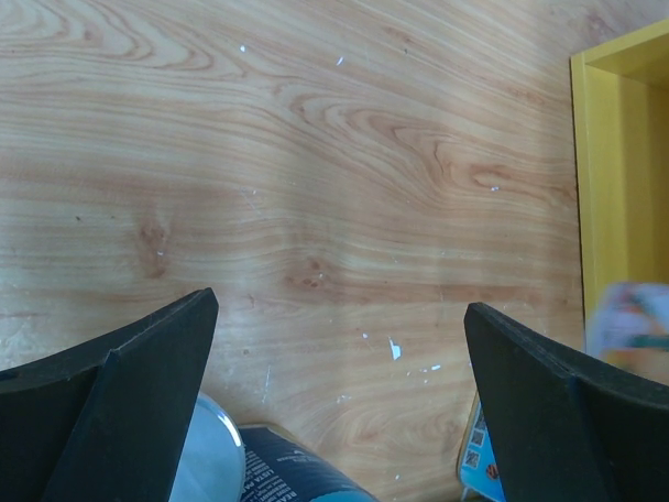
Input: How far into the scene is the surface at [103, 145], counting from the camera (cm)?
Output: About 20 centimetres.
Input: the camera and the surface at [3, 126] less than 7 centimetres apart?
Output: No.
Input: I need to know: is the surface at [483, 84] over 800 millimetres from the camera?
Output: No.
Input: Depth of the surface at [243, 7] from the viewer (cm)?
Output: About 24 centimetres.
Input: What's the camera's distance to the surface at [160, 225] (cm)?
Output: About 21 centimetres.
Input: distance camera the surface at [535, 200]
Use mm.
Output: About 380 millimetres.
